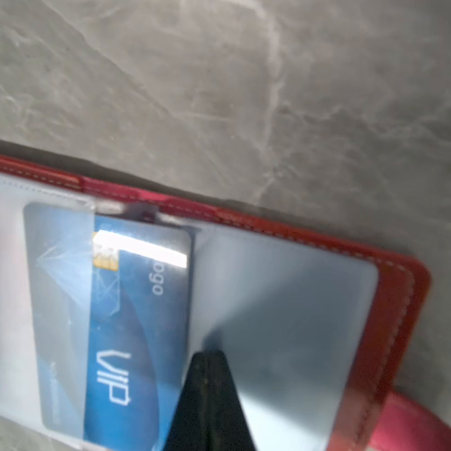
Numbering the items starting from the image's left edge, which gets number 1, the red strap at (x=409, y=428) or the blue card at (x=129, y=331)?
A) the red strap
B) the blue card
B
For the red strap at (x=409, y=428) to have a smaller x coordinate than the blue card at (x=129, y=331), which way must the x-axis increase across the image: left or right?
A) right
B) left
B
